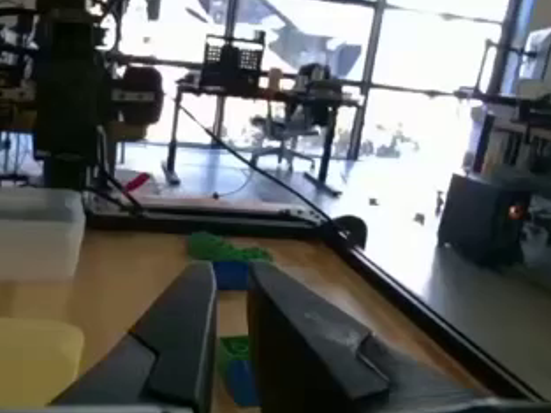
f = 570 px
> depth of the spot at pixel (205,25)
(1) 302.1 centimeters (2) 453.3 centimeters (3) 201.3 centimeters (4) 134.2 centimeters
2
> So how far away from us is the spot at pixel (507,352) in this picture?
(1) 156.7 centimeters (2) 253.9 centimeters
2
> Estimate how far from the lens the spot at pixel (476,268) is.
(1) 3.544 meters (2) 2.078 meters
1
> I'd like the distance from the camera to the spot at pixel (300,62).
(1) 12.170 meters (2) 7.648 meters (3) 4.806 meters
3
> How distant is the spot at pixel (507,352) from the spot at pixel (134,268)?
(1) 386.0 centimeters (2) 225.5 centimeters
2
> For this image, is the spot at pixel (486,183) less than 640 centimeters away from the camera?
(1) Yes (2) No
1
